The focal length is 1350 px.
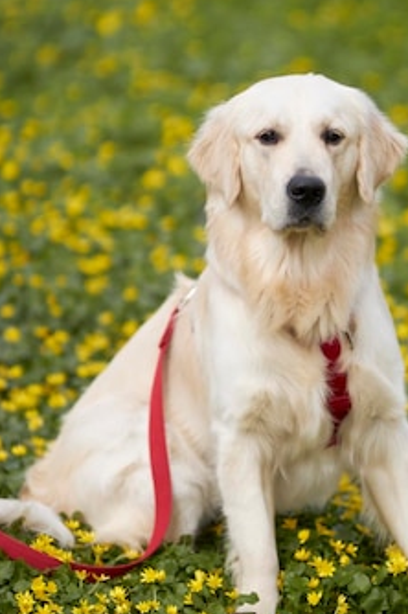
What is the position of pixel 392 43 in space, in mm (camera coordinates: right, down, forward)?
(1356, -1899, 9586)

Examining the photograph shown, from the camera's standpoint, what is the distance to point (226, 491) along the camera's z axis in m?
3.81

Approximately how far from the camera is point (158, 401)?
408 centimetres

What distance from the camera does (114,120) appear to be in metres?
8.20

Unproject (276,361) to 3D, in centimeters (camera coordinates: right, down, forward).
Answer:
(20, 15, 374)

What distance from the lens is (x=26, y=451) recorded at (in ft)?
15.7

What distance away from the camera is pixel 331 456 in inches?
153

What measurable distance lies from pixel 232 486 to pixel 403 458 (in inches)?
19.3

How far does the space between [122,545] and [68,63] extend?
586 centimetres

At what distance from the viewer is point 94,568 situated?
3.81 meters

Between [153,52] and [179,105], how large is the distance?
3.39 ft

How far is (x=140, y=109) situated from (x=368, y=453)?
4969 millimetres

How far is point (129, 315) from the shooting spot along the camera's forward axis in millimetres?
6028

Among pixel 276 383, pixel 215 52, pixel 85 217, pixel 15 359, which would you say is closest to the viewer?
pixel 276 383

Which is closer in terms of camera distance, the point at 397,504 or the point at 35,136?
the point at 397,504

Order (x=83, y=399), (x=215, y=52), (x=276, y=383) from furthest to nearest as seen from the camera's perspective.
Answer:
(x=215, y=52)
(x=83, y=399)
(x=276, y=383)

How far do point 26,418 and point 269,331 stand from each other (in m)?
1.58

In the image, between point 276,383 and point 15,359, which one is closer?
point 276,383

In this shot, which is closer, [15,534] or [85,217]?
[15,534]

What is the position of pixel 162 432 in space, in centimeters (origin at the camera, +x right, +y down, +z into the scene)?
(-12, 37, 405)

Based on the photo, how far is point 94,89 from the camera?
349 inches

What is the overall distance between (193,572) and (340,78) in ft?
18.5

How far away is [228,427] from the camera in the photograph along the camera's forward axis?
3.77 m
